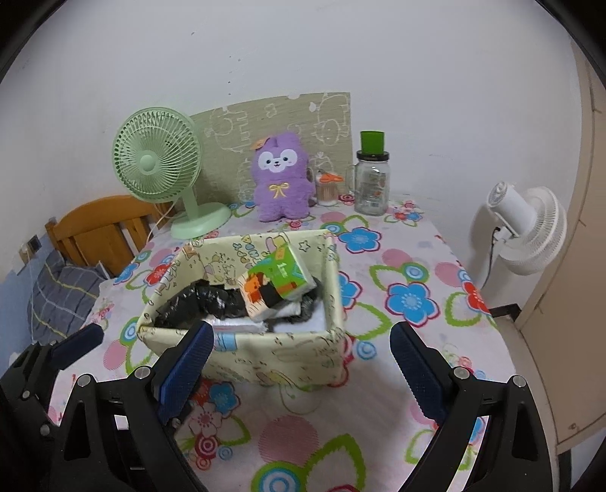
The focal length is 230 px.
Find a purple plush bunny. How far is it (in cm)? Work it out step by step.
Location: (278, 168)
Edges: (253, 179), (306, 174)
Apparent size = sqrt((306 - 253)**2 + (179 - 174)**2) = 53 px
Physical size ~ 12.3 cm
Depth = focal length * physical size / apparent size = 230 * 12.3 / 53 = 53.4 cm
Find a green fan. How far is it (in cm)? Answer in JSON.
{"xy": [156, 152], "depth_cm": 35.1}
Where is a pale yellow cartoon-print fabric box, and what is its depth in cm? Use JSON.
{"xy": [297, 359], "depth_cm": 18.2}
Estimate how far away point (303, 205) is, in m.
0.513
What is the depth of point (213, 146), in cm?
55.8
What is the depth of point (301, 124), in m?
0.520
